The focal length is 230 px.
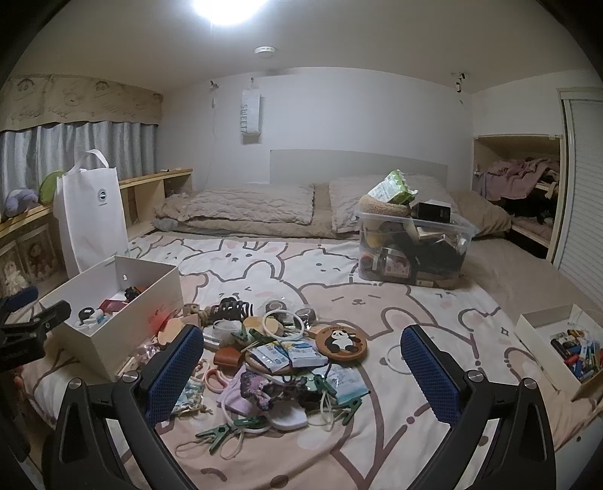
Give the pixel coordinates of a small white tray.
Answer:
(565, 351)

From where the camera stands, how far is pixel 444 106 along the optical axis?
108.5 centimetres

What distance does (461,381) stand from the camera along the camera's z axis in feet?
0.198

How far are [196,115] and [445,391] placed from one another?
1740 mm

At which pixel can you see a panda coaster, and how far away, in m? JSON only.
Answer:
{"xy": [341, 339], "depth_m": 0.410}

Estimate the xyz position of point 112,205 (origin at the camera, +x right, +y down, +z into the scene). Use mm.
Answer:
(-645, -182, 572)

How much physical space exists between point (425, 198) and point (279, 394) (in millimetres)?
1149

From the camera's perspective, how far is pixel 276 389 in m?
0.309

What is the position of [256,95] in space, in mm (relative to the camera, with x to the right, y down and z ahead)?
(-274, -959, 1095)

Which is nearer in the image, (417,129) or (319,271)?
(319,271)

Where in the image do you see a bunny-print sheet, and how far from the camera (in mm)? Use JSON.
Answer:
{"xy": [339, 290], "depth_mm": 626}

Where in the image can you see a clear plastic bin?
[411,249]

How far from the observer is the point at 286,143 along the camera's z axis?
129.7 cm

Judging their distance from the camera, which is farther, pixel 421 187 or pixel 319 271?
pixel 421 187

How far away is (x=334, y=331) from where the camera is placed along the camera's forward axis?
43.2 cm

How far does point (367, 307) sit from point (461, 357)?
0.865 feet

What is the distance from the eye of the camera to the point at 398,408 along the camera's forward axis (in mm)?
274

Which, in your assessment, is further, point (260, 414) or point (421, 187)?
point (421, 187)

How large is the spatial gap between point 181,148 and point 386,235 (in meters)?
1.480

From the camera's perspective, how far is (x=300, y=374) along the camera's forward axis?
0.348 metres

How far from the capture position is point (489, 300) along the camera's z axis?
19.82 inches
